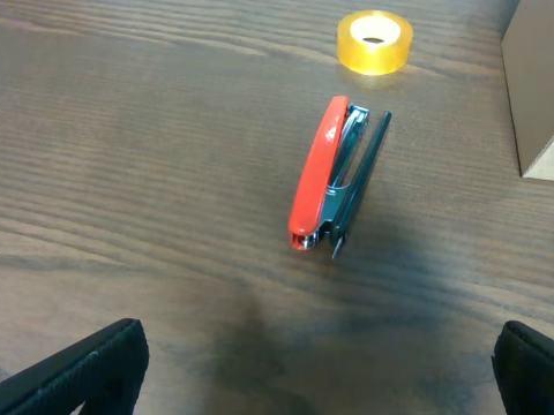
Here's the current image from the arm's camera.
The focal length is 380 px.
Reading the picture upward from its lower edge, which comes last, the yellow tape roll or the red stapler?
the yellow tape roll
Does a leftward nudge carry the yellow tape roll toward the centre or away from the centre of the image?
toward the centre
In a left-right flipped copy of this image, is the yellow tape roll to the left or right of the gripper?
left
